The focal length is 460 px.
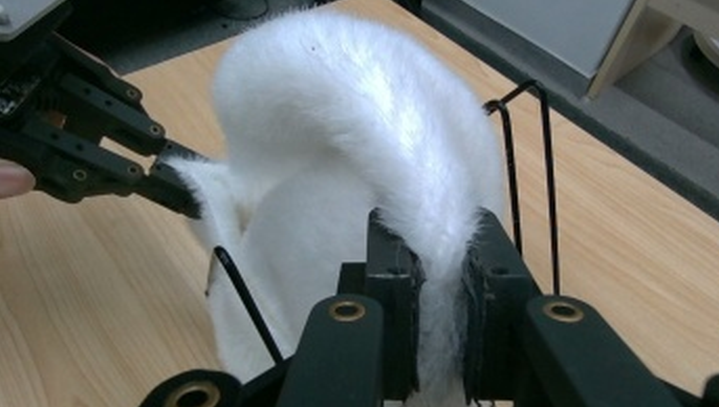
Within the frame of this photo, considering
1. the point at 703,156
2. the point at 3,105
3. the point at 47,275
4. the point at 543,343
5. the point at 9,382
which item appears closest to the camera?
the point at 543,343

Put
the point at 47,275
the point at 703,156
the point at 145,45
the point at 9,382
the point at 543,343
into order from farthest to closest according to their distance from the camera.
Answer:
1. the point at 145,45
2. the point at 703,156
3. the point at 47,275
4. the point at 9,382
5. the point at 543,343

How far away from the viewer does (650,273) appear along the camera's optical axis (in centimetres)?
34.6

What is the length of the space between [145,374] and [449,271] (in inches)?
10.62

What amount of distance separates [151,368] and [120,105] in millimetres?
164

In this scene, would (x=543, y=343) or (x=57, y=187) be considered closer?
(x=543, y=343)

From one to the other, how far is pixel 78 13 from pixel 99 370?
1.28 m

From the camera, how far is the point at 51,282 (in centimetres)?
32.9

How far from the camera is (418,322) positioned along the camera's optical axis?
3.37 inches

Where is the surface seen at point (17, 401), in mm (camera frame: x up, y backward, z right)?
(-117, -280, -201)

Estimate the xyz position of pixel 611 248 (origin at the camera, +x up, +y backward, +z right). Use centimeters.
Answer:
(-3.7, -36.0, 20.7)

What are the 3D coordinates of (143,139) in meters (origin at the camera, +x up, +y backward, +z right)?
(0.032, -0.239, -0.109)

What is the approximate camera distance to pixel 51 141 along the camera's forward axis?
206 mm

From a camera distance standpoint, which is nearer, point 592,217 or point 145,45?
point 592,217

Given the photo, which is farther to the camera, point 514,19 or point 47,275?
point 514,19

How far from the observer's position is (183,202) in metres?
0.23

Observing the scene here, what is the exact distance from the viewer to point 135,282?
0.33 meters

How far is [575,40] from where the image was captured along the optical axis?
135.0 centimetres

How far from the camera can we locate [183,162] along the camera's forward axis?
9.37 inches

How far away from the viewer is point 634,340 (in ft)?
1.02

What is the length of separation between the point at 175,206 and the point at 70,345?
0.476 ft

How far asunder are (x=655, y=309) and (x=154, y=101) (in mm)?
469

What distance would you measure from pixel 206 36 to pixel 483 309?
1643 millimetres
